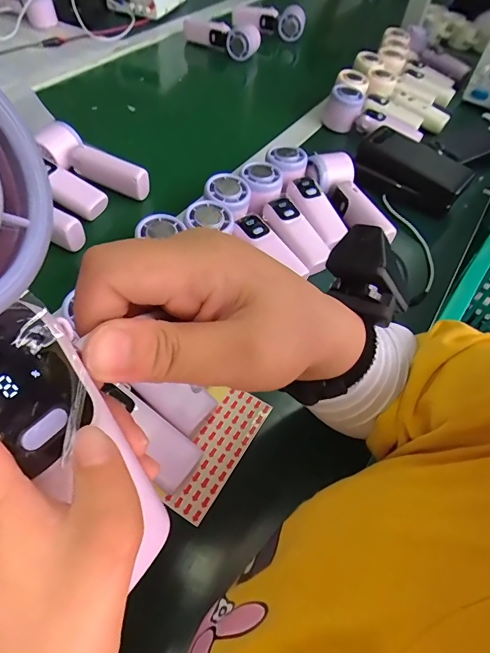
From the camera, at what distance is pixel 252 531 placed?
463 mm

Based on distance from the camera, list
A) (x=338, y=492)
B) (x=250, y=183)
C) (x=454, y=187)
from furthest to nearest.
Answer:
(x=454, y=187) > (x=250, y=183) > (x=338, y=492)

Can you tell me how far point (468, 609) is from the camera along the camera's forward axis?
0.532ft

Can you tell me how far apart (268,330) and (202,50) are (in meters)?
0.982

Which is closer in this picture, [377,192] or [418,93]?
[377,192]

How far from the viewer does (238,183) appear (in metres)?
0.487

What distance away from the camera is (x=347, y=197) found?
51.7 cm

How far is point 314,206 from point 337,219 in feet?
0.108

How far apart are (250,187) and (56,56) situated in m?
0.601

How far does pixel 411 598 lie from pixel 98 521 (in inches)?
6.24

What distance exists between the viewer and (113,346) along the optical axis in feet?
0.399

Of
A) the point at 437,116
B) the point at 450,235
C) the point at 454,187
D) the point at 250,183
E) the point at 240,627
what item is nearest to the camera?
the point at 240,627

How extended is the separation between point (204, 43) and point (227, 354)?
38.56 inches

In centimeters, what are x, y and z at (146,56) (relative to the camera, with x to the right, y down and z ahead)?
(-24.0, -66.1, 97.9)

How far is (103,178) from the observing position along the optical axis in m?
0.525

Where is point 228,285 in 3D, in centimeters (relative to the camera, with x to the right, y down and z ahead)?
(-0.5, -1.4, 13.4)

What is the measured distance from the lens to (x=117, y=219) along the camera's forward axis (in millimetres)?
549

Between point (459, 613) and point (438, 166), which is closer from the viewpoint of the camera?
point (459, 613)

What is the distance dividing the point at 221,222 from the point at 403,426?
0.928ft

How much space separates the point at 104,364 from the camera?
4.74 inches

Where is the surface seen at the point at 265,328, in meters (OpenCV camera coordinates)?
(0.007, 0.001, 0.135)

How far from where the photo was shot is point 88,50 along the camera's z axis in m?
0.805
